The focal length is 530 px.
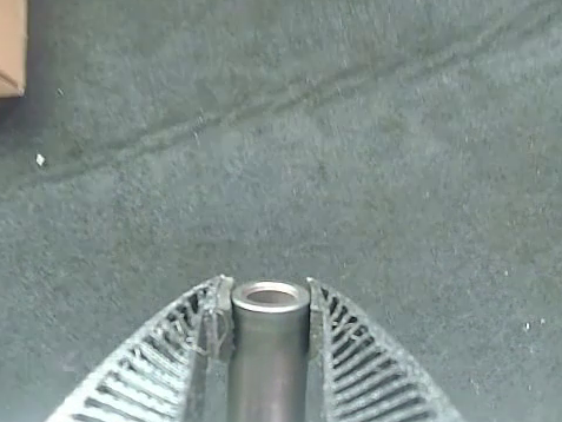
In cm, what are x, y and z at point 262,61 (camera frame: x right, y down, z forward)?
(-0.8, -6.3, 22.7)

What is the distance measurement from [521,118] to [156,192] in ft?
0.481

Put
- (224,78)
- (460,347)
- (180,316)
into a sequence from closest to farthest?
(180,316) → (460,347) → (224,78)

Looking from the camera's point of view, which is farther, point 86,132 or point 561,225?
point 86,132

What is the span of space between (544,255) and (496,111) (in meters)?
0.056

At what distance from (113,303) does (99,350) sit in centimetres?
2.0

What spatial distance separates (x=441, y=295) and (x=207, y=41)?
0.143 m

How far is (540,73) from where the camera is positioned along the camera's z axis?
0.203 meters

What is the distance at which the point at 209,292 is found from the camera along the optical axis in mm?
126

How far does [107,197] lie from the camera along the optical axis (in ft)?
0.752

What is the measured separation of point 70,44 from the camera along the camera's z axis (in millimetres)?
249

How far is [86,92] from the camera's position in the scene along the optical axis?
9.51 inches

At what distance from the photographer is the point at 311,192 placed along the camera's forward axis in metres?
0.212

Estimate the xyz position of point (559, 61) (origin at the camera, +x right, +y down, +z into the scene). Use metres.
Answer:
(0.104, -0.056, 0.203)

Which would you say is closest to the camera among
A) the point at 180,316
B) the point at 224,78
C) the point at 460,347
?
the point at 180,316

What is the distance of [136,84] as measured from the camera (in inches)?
9.33

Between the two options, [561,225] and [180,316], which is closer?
[180,316]

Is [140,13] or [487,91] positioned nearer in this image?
[487,91]

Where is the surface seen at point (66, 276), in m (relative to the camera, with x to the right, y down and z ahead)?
(-0.090, 0.028, 0.226)

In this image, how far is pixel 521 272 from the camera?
0.193 meters

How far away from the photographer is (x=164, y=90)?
234 millimetres

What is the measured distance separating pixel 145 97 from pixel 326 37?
3.24 inches

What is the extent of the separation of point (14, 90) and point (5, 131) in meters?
0.019
